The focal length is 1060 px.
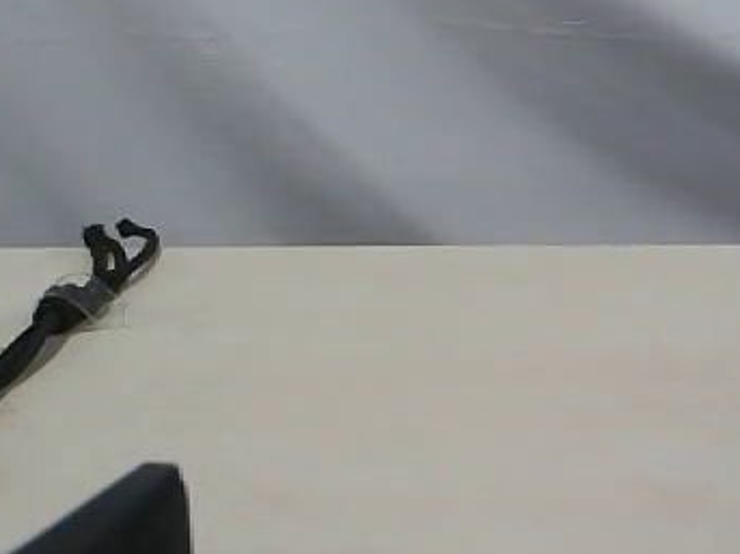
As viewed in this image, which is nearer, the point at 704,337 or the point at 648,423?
the point at 648,423

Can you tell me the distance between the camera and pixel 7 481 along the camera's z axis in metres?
0.502

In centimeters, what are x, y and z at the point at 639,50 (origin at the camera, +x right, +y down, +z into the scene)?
(19.0, -16.0, 73.9)

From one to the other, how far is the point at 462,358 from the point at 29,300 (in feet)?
0.932

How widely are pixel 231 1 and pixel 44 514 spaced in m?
0.407

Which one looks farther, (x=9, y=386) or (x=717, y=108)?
(x=717, y=108)

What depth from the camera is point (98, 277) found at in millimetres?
682

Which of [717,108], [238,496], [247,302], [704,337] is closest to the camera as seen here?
[238,496]

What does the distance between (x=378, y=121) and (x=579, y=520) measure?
1.355ft

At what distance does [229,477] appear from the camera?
1.594ft

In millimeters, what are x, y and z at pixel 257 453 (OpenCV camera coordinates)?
(-52, 83, 502)

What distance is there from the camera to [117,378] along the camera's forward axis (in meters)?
0.583

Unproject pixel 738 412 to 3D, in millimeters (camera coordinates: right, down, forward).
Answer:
(178, 66, 502)

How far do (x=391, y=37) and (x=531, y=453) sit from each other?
37.2 centimetres

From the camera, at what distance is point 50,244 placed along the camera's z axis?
850 mm

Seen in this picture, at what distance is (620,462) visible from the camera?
1.545ft

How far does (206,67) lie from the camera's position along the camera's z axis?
0.776 meters

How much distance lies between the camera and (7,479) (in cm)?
50.4

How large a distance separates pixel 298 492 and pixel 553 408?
0.435 feet

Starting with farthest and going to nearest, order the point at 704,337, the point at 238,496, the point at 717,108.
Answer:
the point at 717,108
the point at 704,337
the point at 238,496

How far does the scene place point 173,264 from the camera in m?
0.717

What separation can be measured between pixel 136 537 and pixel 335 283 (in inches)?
22.23

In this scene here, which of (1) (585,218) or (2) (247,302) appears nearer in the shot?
(2) (247,302)
